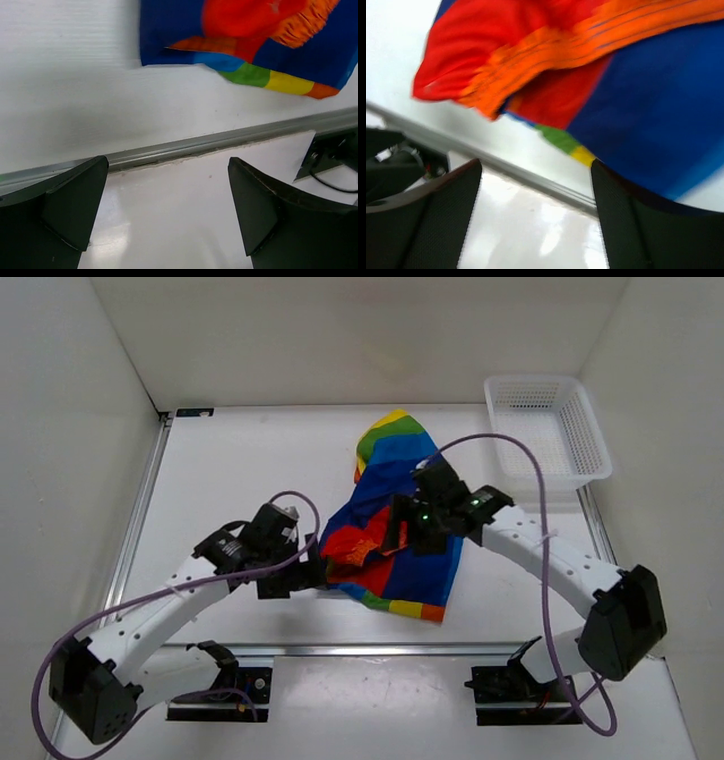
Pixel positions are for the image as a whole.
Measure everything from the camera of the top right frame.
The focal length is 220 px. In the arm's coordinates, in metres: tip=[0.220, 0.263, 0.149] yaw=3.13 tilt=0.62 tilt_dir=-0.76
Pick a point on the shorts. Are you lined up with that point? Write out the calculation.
Shorts: pixel (601, 61)
Spot straight below the gripper: (591, 107)
Gap right in the image ~ 0.004 m
Gap up in the image ~ 0.050 m
Image right, in the arm's axes = (cos(yaw), sin(yaw)) = (cos(3.13), sin(3.13)) = (-1.000, 0.012)
Image up, in the arm's axes = (-sin(yaw), cos(yaw)) = (-0.012, -1.000)
Move = gap right * image right + gap up * image up = 0.004 * (-1.000, 0.012) + 0.050 * (-0.012, -1.000) = (-0.005, -0.050) m
Goal = tip + move = (0.220, 0.263) + (-0.005, -0.050) = (0.215, 0.213) m
Distance to move = sqrt((-0.005)**2 + (-0.050)**2) = 0.050 m
Lined up (within 0.02 m)? 0.050 >= 0.02, so no
